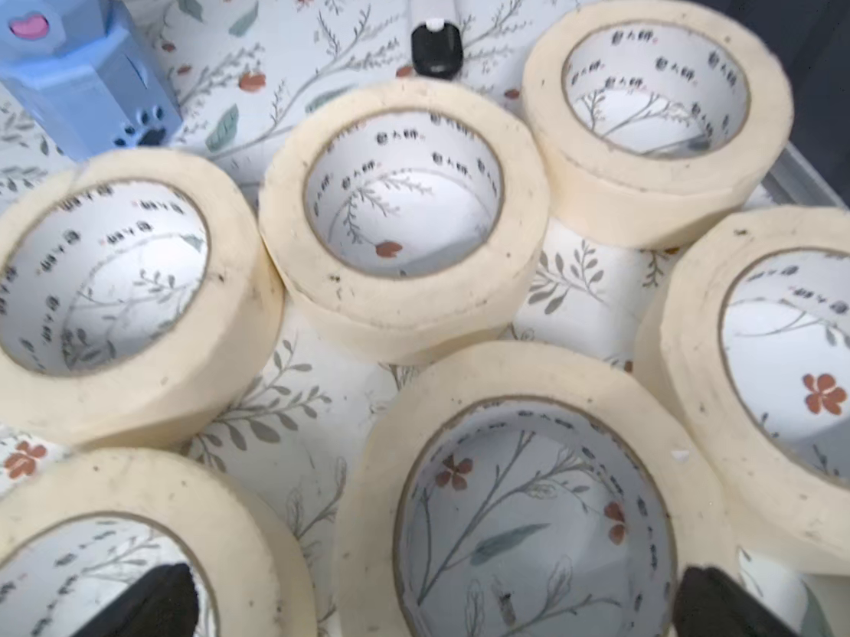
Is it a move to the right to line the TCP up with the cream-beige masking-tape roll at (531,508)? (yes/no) yes
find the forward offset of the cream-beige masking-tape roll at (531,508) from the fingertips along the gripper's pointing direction about 2.9 inches
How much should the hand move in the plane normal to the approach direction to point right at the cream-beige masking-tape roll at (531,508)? 1.3 inches to the right; 2.3 inches down
